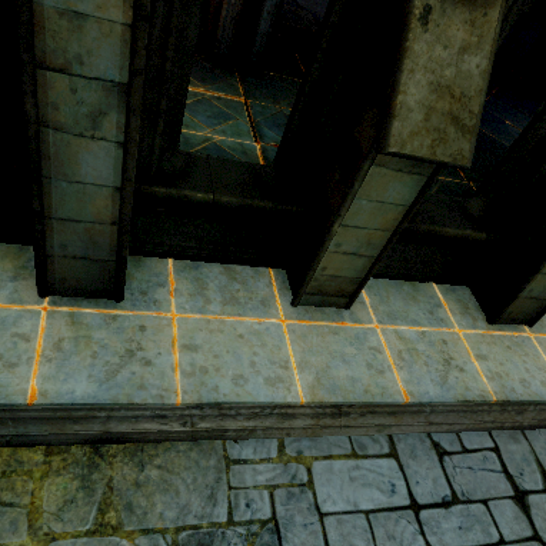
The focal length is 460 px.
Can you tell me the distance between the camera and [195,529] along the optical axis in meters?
3.29

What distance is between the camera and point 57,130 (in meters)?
3.19

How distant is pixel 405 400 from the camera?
4.44 metres

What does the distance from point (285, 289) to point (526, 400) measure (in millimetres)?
2915

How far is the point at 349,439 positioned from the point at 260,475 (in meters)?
0.99

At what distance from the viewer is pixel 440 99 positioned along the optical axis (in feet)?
11.4

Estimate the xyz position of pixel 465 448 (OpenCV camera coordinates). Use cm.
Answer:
(199, 183, 463)

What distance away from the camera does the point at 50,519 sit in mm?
3042

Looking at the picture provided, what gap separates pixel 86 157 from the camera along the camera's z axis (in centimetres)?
335

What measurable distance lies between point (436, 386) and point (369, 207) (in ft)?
6.68

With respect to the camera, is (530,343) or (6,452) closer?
(6,452)

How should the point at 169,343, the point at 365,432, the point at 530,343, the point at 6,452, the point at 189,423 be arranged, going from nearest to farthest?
1. the point at 6,452
2. the point at 189,423
3. the point at 169,343
4. the point at 365,432
5. the point at 530,343

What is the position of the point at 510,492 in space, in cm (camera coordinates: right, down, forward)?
(236, 220, 441)

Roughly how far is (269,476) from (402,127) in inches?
116

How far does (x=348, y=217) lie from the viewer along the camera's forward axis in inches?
163

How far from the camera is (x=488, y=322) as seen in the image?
18.8ft

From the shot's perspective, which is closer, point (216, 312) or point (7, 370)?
point (7, 370)

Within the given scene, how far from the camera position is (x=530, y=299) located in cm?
559

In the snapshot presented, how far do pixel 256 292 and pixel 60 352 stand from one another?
2.02 meters

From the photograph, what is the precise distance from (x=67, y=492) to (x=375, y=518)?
8.29 feet

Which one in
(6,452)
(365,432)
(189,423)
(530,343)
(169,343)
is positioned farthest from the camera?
(530,343)

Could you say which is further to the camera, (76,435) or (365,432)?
(365,432)

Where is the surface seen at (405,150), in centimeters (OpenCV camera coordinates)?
(96, -86, 346)
